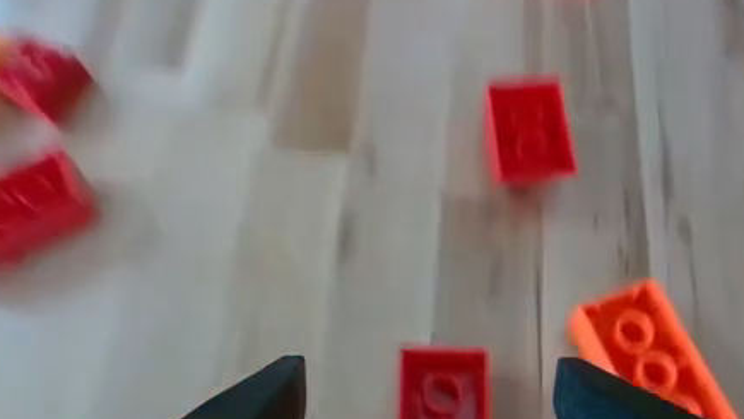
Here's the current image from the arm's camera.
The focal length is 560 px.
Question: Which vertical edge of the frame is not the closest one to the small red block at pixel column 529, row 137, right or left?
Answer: left

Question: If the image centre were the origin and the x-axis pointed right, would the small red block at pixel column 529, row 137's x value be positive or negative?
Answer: positive

